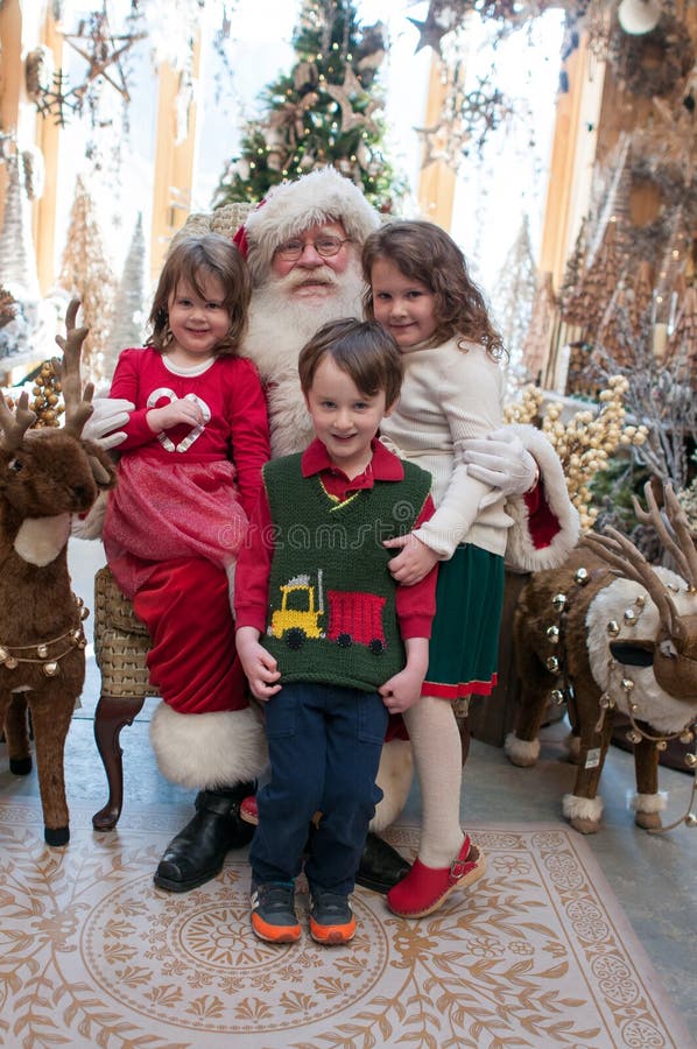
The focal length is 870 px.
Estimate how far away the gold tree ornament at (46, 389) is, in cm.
248.4
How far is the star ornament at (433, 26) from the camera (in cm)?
428.5
